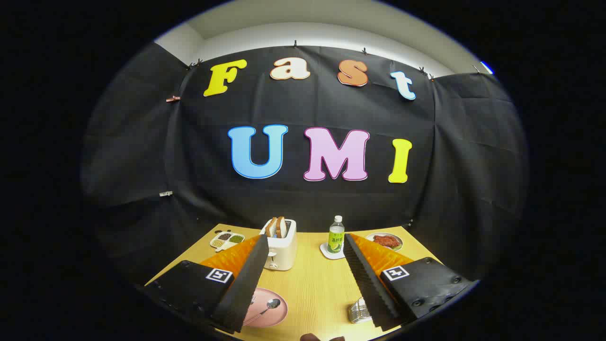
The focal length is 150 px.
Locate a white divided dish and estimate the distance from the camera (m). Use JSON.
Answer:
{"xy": [226, 239], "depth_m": 0.666}

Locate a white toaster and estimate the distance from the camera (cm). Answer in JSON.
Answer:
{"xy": [280, 250], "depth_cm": 46.3}

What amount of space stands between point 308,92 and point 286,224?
2.502ft

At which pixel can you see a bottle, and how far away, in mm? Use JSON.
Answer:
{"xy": [335, 235], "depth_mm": 582}

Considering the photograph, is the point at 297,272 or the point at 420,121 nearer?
the point at 297,272

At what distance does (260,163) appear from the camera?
783 mm

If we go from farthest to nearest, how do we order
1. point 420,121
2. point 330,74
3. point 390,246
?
1. point 420,121
2. point 330,74
3. point 390,246

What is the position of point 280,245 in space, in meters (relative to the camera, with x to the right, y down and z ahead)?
(-0.087, 0.262, 0.469)

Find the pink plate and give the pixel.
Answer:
[272,310]

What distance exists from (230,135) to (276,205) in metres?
0.513

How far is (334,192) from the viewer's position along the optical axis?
83.9cm

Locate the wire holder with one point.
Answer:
(358, 312)

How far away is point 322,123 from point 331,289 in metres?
0.837

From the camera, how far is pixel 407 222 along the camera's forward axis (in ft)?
3.072

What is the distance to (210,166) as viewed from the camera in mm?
778

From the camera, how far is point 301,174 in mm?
808

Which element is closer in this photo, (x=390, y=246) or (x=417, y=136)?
(x=390, y=246)

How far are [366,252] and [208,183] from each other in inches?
37.27

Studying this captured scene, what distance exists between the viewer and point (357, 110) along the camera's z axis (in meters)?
0.744

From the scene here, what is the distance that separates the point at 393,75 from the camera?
0.681 m

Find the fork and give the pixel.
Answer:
[253,299]

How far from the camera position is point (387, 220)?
91.0 centimetres

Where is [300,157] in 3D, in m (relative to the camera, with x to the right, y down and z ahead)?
(-0.033, -0.116, 0.787)
